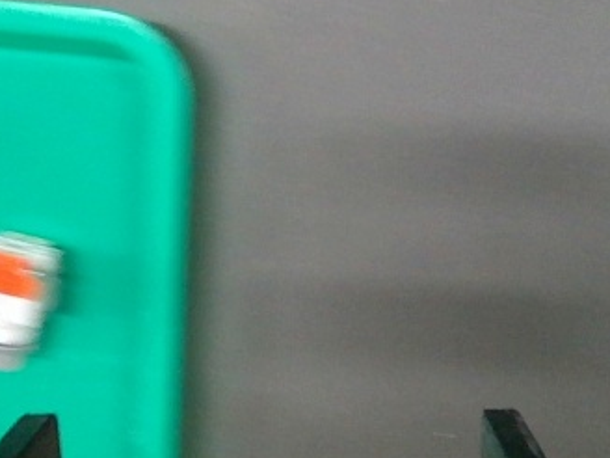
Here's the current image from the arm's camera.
Q: What distance separates the spot at pixel (309, 343) from the camera? Answer in a sentence.
A: From the lens, the spot at pixel (309, 343) is about 37 centimeters away.
Q: Camera-to-spot at pixel (361, 54) range? Answer in a sentence.
A: As far as I can tell, the spot at pixel (361, 54) is 33 centimeters from the camera.
Q: Judge whether the spot at pixel (214, 429) lies more than 90 centimeters away from the camera.
A: no
Q: How far off is the spot at pixel (309, 343) from the spot at pixel (361, 54)? Answer in a sentence.
A: Between the spot at pixel (361, 54) and the spot at pixel (309, 343), the distance is 15 centimeters.
